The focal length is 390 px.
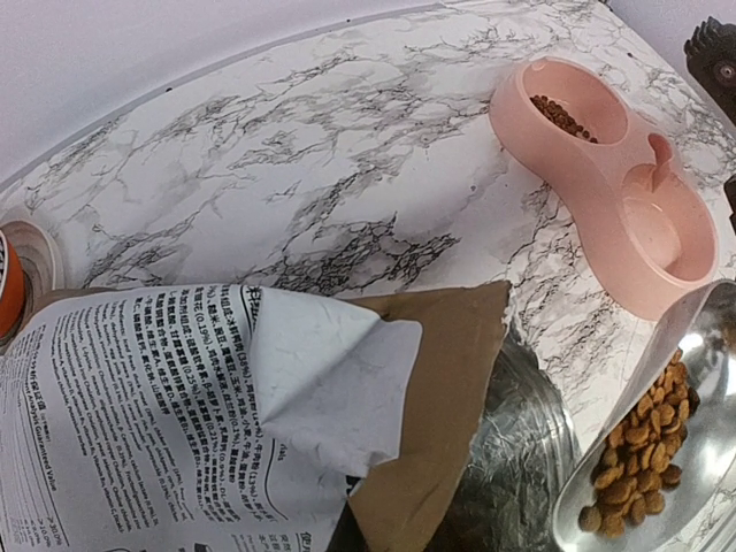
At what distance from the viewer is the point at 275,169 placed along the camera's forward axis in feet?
1.11

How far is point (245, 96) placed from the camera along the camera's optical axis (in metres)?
0.37

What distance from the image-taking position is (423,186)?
33.6 cm

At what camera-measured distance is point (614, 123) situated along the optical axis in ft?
1.11

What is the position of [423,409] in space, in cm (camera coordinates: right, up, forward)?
(1.2, -3.1, 9.2)

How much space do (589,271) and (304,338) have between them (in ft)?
0.98

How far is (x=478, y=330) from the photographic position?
10.8cm

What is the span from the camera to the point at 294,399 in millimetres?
99

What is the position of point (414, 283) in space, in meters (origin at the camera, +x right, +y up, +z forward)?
(0.031, 0.000, 0.304)

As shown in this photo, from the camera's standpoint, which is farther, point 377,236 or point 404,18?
point 404,18

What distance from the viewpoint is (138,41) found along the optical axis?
1.078 feet

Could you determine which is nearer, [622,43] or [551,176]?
[551,176]

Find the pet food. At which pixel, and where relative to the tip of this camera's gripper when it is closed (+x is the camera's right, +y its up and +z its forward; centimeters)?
[636, 458], offset (8.7, -0.5, 0.8)

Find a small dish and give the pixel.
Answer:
(24, 255)

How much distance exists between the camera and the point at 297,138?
350 millimetres

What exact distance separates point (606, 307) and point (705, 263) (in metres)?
0.12

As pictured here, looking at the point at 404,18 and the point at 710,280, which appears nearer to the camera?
the point at 710,280

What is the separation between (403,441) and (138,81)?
503 mm

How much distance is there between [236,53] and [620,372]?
0.54 m
